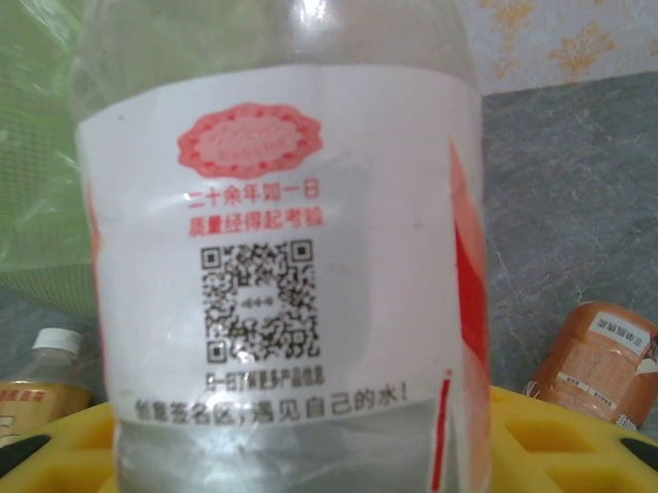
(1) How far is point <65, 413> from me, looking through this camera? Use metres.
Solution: About 0.285 m.
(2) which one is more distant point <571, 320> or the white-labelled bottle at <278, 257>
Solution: Point <571, 320>.
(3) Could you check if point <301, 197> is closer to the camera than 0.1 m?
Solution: Yep.
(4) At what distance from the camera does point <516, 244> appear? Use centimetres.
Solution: About 33.2 cm.
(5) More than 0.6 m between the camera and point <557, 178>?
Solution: Nope.
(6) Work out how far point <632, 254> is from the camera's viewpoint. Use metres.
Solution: About 0.311 m.
